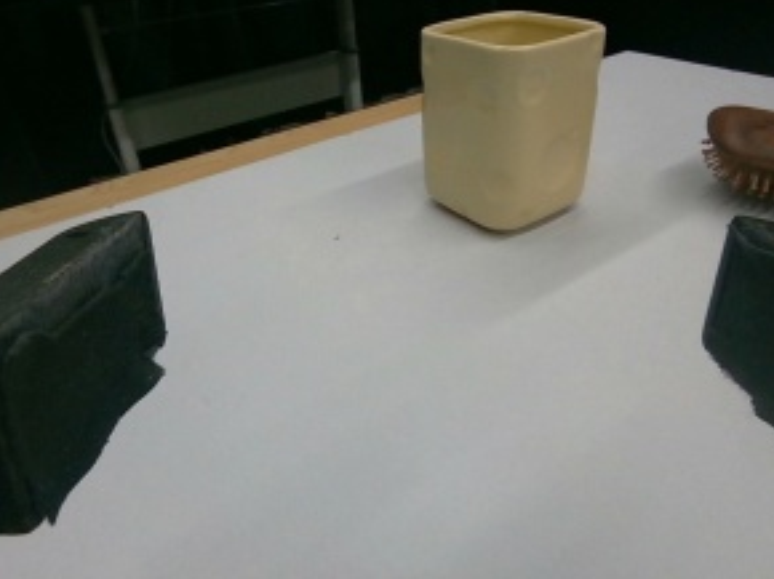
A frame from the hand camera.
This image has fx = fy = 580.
Which way should the cup be pushed to move it toward the middle of the photo, left or right?
left

In a 1x2 grid whose cells are indexed by decreasing x, which cell contains the cup, column 1 or column 0?
column 0

